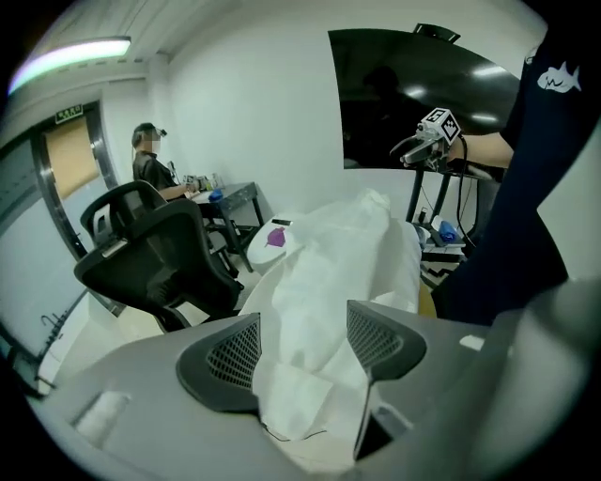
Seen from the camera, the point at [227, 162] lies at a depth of 130 centimeters.
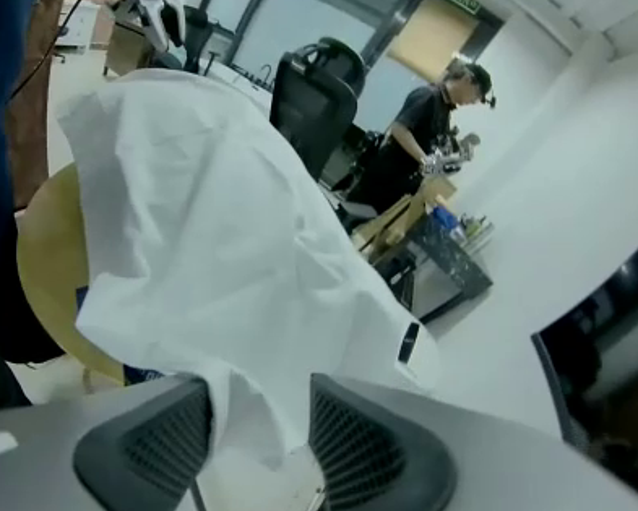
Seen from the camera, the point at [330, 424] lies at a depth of 10 centimeters.
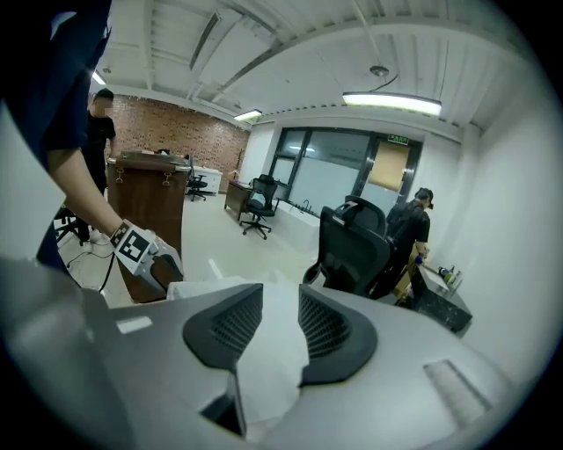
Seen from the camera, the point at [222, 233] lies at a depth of 221 centimeters.
